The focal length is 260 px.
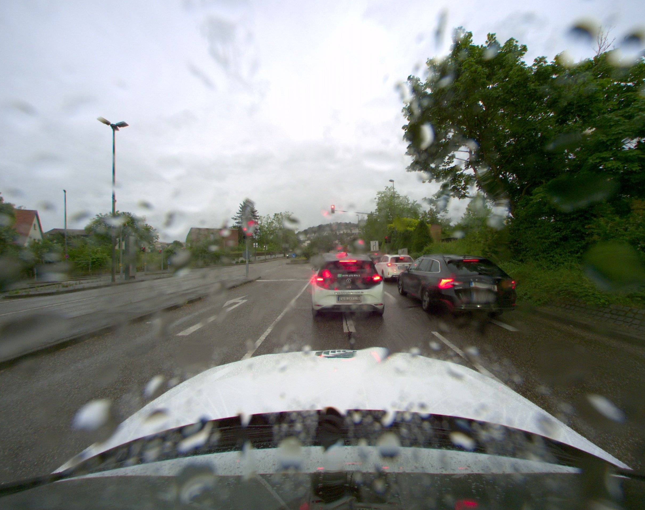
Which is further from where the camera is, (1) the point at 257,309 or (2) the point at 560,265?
(2) the point at 560,265

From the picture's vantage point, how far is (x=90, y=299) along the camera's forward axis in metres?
10.2

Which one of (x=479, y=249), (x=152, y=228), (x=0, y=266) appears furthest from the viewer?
(x=152, y=228)

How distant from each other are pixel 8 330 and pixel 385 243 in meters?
32.7

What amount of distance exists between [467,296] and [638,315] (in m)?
3.05

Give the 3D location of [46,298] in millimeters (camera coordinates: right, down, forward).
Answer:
(-11804, 1819, 11555)

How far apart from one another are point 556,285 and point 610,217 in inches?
92.9

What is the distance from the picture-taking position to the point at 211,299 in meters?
9.12

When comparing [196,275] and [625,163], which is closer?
[625,163]

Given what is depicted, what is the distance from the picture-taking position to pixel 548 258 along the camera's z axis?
825 cm

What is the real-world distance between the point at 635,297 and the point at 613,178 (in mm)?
4655

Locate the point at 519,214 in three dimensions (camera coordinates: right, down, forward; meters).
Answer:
(7.08, -1.42, 8.94)

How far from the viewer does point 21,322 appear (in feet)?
21.9

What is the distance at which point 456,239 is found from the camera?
2275 cm

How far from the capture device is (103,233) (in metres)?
66.4

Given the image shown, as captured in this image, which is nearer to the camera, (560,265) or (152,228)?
(560,265)

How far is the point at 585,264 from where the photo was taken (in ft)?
24.2

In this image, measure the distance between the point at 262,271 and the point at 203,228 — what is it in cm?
6179

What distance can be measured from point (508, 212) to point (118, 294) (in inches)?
661

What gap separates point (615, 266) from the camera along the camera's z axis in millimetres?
6160

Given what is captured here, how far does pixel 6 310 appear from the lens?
8.56 m

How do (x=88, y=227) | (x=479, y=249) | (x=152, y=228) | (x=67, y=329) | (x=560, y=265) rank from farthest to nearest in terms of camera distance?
(x=152, y=228) > (x=88, y=227) > (x=479, y=249) > (x=560, y=265) > (x=67, y=329)

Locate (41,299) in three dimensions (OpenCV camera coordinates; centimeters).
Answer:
(-1139, 178, 1096)
